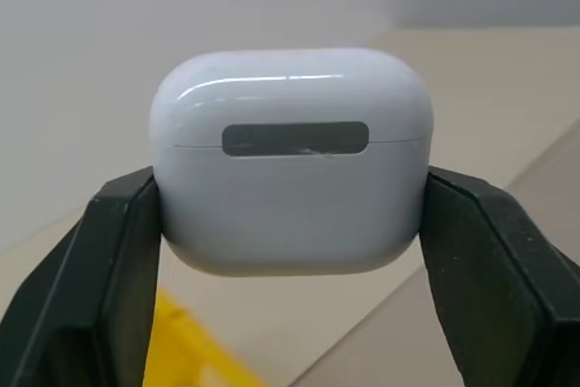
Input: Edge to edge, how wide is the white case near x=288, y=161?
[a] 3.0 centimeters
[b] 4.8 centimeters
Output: b
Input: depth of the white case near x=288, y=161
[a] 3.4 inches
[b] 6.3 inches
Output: a
